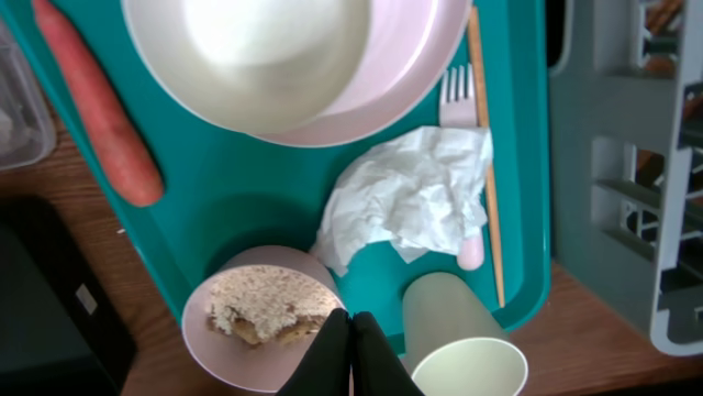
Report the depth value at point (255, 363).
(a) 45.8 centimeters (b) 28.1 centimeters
(b)
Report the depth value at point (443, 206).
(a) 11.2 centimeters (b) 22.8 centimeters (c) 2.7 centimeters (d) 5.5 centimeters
(b)
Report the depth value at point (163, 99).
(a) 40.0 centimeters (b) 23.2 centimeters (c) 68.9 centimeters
(b)
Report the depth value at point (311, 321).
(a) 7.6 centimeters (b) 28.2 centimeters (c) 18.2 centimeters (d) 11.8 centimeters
(b)
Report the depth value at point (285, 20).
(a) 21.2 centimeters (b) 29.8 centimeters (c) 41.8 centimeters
(a)
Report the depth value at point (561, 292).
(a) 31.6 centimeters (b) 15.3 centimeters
(a)
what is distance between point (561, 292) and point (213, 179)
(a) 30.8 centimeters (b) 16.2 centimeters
(a)
